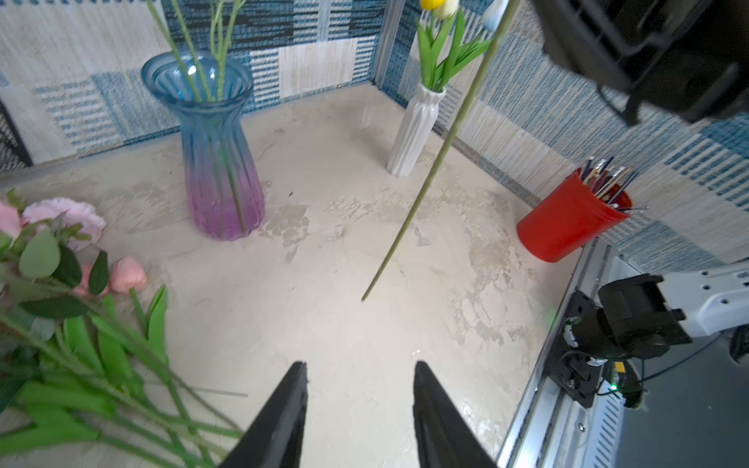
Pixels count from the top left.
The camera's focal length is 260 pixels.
Could you tell me the width of the white vase at (422, 111), in mm? Roughly is fine. Don't use digits.
Answer:
fifty-seven millimetres
Okay, and how long is the white vase at (422, 111), in mm? Roughly is fine. Don't use digits.
Answer:
one hundred seventy-five millimetres
Okay, the white vase at (422, 111) versus the pink flower at (128, 275): which one's closer to the camera?
Answer:
the pink flower
How far away from the viewer does the red cup at (570, 217) sit, in mm? Roughly is fine. Don't use digits.
Answer:
four hundred seventy-two millimetres
How far is the white vase at (422, 111) to the red cup at (570, 217), in mm? Roughly is fine. Don't use digits.
Answer:
three hundred twenty-two millimetres
